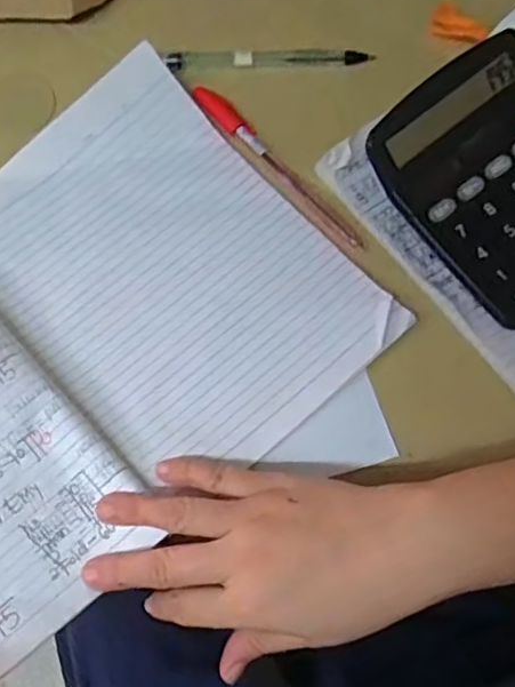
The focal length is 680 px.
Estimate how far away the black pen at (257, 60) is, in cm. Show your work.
Opposite edges: (164, 63), (375, 58)
Actual size parallel to the image plane ≈ 14.0 cm
Size in the image = sqrt((375 - 164)^2 + (63 - 58)^2) = 211 px
Depth = focal length * actual size / size in the image = 680 * 14.0 / 211 = 45.1 cm
